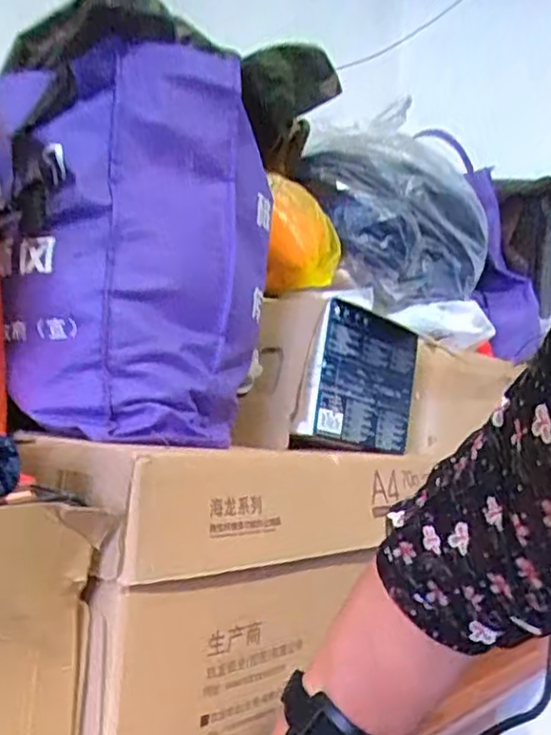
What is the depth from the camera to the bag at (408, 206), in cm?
85.5
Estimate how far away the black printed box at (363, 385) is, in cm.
70.6
